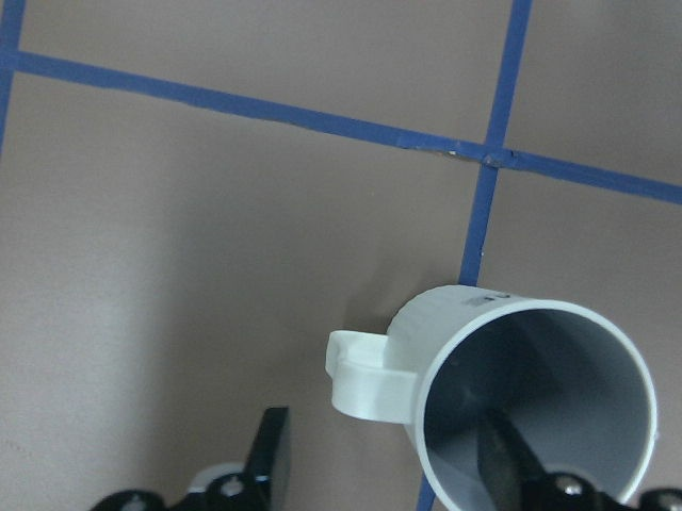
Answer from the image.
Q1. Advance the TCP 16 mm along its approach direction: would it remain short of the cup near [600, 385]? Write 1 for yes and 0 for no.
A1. 1

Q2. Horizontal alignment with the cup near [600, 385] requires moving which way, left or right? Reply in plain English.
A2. To bring the tool in line with the cup near [600, 385], nudge it right.

